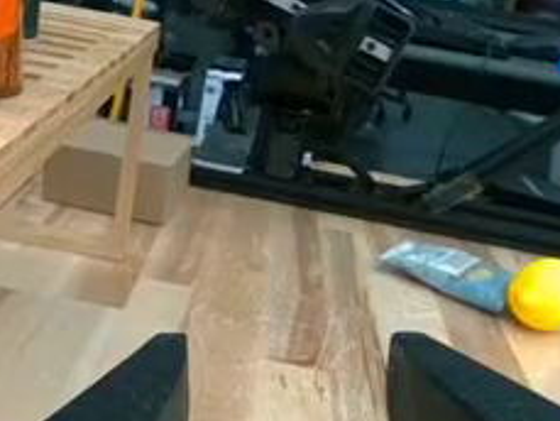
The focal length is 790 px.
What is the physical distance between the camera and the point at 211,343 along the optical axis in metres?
0.497

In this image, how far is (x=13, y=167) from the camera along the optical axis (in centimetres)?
23.6

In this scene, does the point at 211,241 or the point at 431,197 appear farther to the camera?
the point at 431,197

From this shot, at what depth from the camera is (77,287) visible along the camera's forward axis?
52.8 cm

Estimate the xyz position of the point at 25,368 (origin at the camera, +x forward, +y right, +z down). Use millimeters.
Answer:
(430, -143, 88)

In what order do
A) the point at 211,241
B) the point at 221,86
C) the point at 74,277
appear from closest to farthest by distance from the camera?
the point at 74,277
the point at 211,241
the point at 221,86

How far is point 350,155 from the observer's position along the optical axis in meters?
0.812

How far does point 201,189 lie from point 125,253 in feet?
0.626

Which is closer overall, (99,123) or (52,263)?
(52,263)

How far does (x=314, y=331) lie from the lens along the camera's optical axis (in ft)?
1.769

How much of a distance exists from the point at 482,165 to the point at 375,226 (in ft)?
0.393

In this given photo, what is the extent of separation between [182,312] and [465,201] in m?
0.396

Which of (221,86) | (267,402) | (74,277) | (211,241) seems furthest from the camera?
(221,86)

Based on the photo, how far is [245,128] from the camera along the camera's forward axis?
2.480 ft

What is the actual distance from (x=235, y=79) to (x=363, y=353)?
0.328 metres

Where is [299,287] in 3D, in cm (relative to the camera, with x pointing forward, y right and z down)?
(59.9, 1.3, 5.8)

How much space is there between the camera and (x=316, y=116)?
0.742 metres

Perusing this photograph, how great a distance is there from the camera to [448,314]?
0.609m

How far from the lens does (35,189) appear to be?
2.234 feet

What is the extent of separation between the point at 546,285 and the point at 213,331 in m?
0.253

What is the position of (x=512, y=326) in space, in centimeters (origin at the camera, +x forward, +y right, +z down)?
(61.3, 17.2, 8.8)

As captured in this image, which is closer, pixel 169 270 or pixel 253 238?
pixel 169 270

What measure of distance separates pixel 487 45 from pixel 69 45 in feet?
2.968
